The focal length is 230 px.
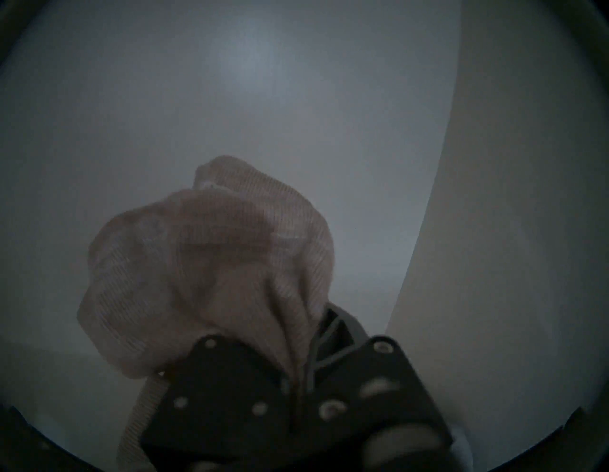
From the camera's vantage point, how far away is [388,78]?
0.299 m

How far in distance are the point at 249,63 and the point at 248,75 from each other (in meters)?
0.015

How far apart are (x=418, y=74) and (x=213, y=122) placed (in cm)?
29.8

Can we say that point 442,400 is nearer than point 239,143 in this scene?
No

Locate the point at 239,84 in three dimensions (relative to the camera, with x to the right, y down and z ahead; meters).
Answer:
(-0.076, -0.184, 0.268)

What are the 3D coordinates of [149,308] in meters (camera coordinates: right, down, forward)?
(-0.058, 0.029, 0.083)

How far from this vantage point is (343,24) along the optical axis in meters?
0.257

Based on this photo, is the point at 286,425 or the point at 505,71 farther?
the point at 505,71

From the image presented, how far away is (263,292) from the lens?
0.085 m

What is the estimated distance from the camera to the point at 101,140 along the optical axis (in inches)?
10.08

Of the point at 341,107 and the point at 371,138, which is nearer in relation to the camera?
the point at 341,107

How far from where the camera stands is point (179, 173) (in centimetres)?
29.8

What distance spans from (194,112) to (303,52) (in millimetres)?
156

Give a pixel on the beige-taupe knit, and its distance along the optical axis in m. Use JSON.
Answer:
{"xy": [214, 263], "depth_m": 0.090}

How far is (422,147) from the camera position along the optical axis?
0.355 metres

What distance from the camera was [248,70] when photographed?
0.861 ft

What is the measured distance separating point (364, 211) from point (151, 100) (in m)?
0.342

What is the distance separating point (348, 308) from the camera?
47.7cm
